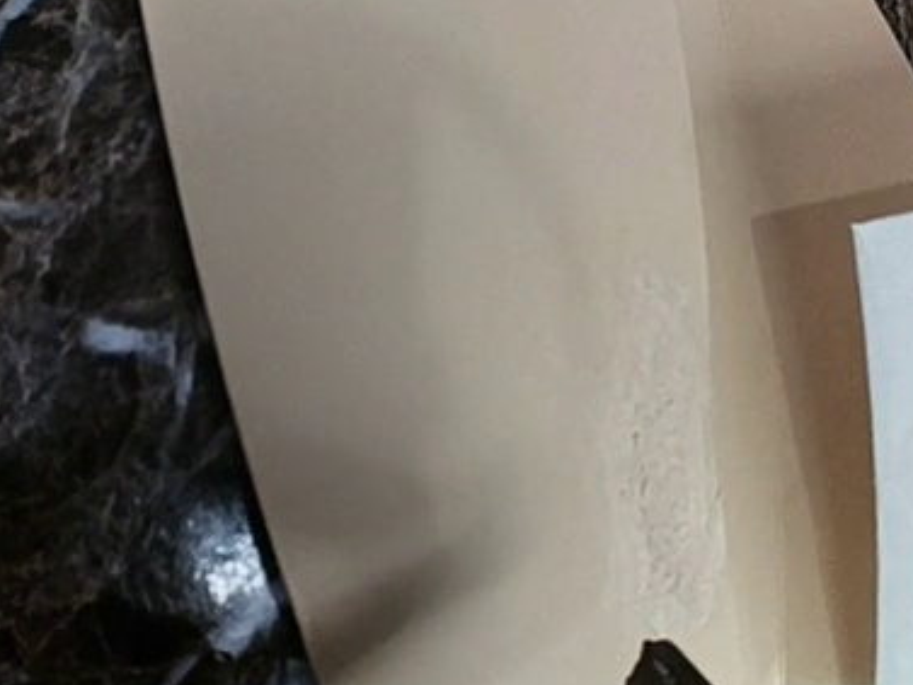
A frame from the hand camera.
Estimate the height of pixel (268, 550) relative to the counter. 0 mm
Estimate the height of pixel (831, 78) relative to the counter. 16 mm
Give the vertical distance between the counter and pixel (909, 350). 38 mm
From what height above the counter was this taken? 91 mm
